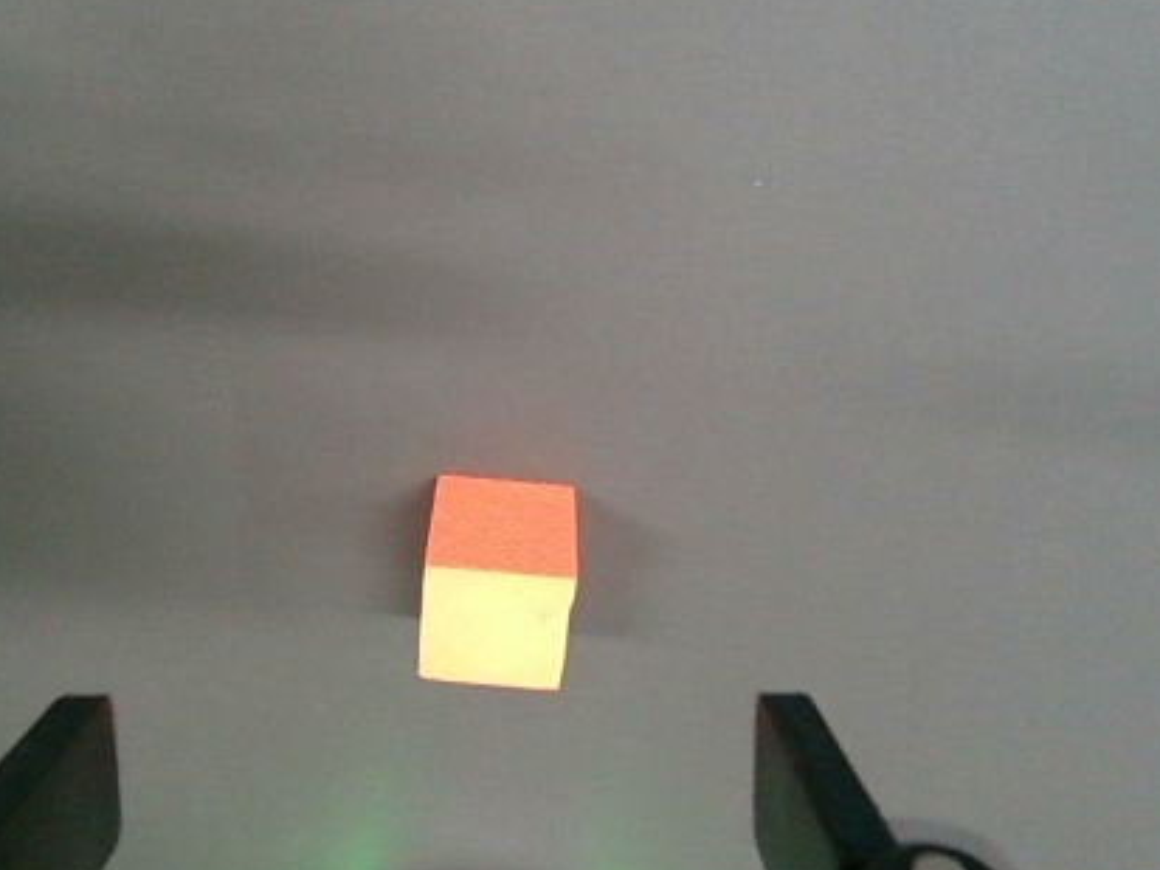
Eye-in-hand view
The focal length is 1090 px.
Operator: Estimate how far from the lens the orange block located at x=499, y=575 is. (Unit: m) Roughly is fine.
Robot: The depth is 0.43 meters.
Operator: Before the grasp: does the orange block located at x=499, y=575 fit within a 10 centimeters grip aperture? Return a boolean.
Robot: True
